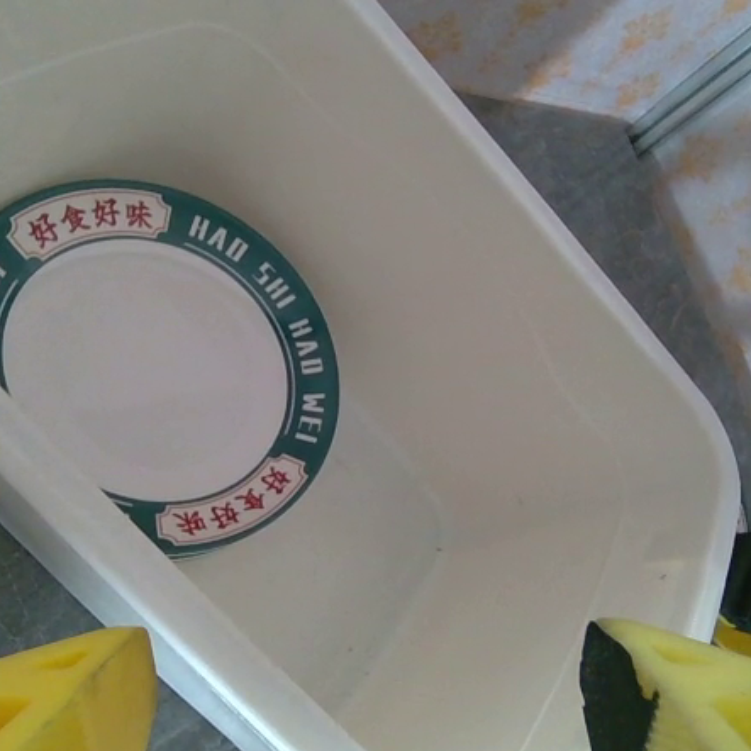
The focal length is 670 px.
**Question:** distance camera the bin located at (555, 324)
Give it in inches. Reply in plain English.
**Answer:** Looks like 12.0 inches.

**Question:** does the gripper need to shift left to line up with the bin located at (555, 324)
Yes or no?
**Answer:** no

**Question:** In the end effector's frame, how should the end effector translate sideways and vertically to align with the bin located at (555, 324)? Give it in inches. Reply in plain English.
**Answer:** Shift 3.3 inches right and 1.0 inches down.

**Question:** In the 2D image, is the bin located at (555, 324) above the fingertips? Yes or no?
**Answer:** Yes.

